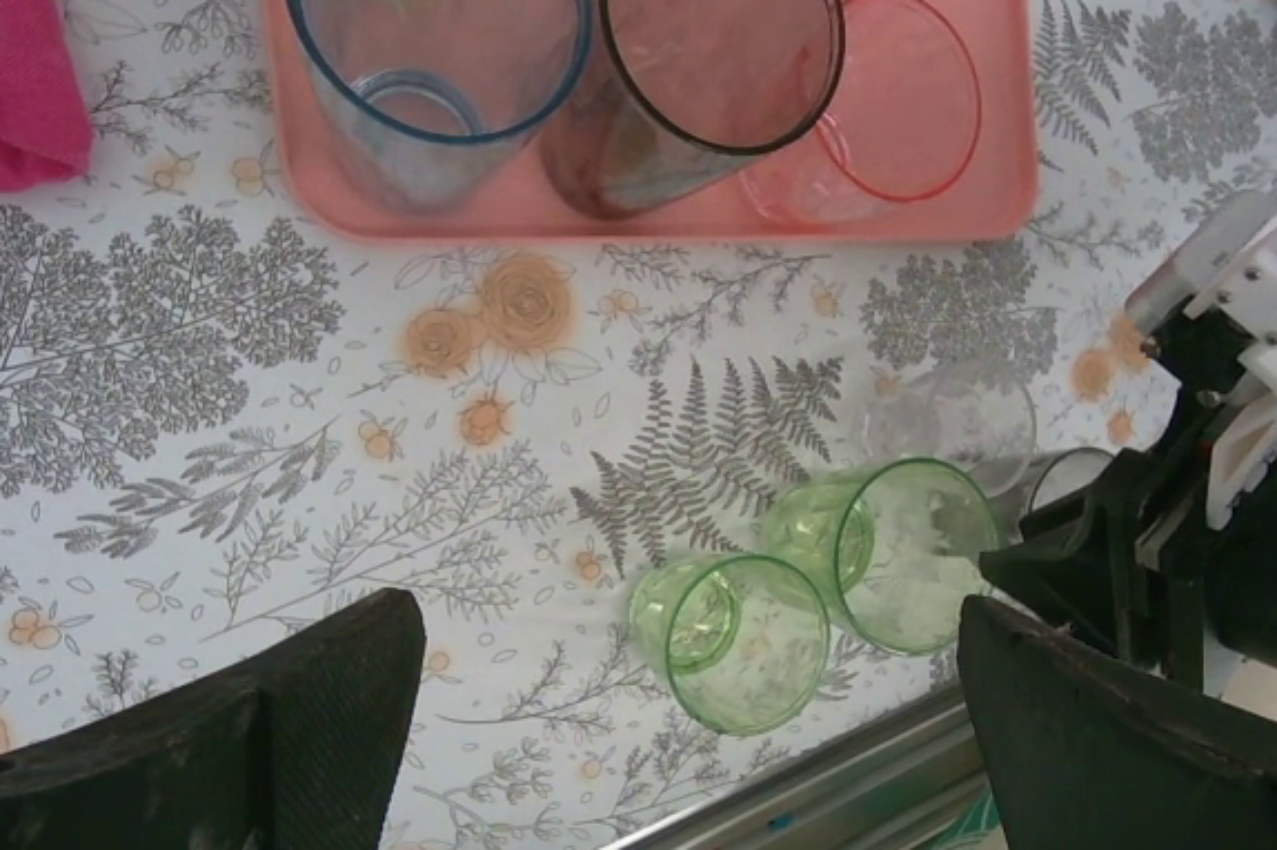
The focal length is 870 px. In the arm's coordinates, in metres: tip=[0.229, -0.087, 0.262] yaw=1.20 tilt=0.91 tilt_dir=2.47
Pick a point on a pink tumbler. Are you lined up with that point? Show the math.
Pink tumbler: at (877, 96)
Spot straight below the gripper: (488, 536)
Offset right in the image: about 0.195 m
Offset up in the image: about 0.224 m
Image right, in the arm's axes = (cos(yaw), sin(yaw)) = (cos(1.20), sin(1.20)) = (0.362, 0.932)
Image up, in the arm's axes = (-sin(yaw), cos(yaw)) = (-0.932, 0.362)
Move = offset right * image right + offset up * image up = 0.195 * (0.362, 0.932) + 0.224 * (-0.932, 0.362) = (-0.138, 0.263) m
Goal = tip + move = (0.229, -0.087) + (-0.138, 0.263) = (0.091, 0.176) m
Distance to move = sqrt((-0.138)^2 + 0.263^2) = 0.297 m
Lined up (within 0.02 m)? 0.297 >= 0.02, so no
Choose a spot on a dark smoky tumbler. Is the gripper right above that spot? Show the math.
Dark smoky tumbler: at (710, 65)
Spot straight below the gripper: (488, 536)
Offset right in the image: about 0.070 m
Offset up in the image: about 0.181 m
Image right, in the arm's axes = (cos(yaw), sin(yaw)) = (cos(1.20), sin(1.20)) = (0.362, 0.932)
Image up, in the arm's axes = (-sin(yaw), cos(yaw)) = (-0.932, 0.362)
Move = offset right * image right + offset up * image up = 0.070 * (0.362, 0.932) + 0.181 * (-0.932, 0.362) = (-0.143, 0.131) m
Goal = tip + move = (0.229, -0.087) + (-0.143, 0.131) = (0.086, 0.044) m
Distance to move = sqrt((-0.143)^2 + 0.131^2) = 0.194 m
Lined up (within 0.02 m)? 0.194 >= 0.02, so no
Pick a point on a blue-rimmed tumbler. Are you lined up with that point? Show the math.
Blue-rimmed tumbler: at (432, 56)
Spot straight below the gripper: (488, 536)
Offset right in the image: about -0.027 m
Offset up in the image: about 0.197 m
Image right, in the arm's axes = (cos(yaw), sin(yaw)) = (cos(1.20), sin(1.20)) = (0.362, 0.932)
Image up, in the arm's axes = (-sin(yaw), cos(yaw)) = (-0.932, 0.362)
Move = offset right * image right + offset up * image up = -0.027 * (0.362, 0.932) + 0.197 * (-0.932, 0.362) = (-0.193, 0.046) m
Goal = tip + move = (0.229, -0.087) + (-0.193, 0.046) = (0.036, -0.041) m
Distance to move = sqrt((-0.193)^2 + 0.046^2) = 0.198 m
Lined up (within 0.02 m)? 0.198 >= 0.02, so no
